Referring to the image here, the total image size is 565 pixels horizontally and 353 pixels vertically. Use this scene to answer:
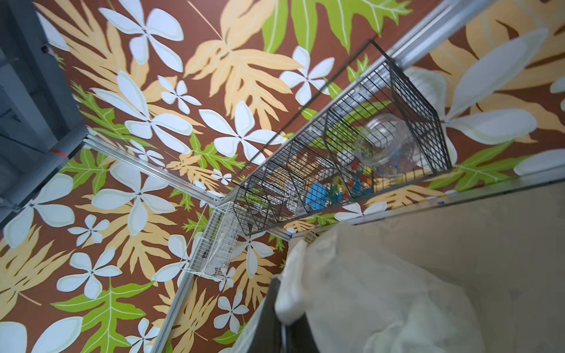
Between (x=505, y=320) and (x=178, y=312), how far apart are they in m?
0.881

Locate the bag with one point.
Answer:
[382,290]

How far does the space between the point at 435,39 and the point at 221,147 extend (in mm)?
516

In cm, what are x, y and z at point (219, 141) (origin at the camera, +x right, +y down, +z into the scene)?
(-17.6, -9.3, 57.0)

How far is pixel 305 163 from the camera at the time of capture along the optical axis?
22.01 inches

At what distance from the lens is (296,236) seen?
1.021 metres

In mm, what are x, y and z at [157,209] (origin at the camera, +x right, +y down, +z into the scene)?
(-489, 124, 780)

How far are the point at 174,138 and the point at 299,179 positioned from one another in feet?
1.323

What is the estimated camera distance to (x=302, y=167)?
579 mm

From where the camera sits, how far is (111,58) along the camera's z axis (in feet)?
1.366

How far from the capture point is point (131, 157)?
0.759m

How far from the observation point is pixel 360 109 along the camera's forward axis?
37.8 cm

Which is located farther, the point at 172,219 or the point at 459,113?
the point at 172,219

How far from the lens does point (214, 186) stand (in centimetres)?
83.4

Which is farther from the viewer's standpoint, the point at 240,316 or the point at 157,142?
the point at 240,316

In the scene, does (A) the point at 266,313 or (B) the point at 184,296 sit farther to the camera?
(B) the point at 184,296

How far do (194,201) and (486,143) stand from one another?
3.090 ft

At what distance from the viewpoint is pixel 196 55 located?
1.214 ft
